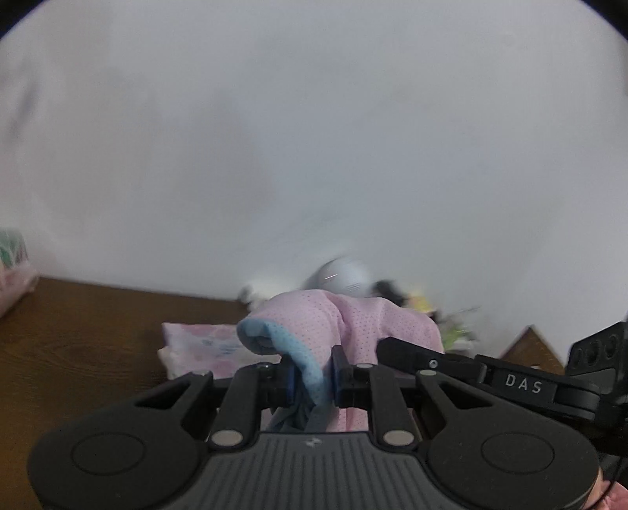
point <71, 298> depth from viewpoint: 26.7 cm
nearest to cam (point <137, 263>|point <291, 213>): point <137, 263>
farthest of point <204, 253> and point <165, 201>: point <204, 253>
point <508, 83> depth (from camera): 35.9 cm
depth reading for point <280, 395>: 9.9 cm
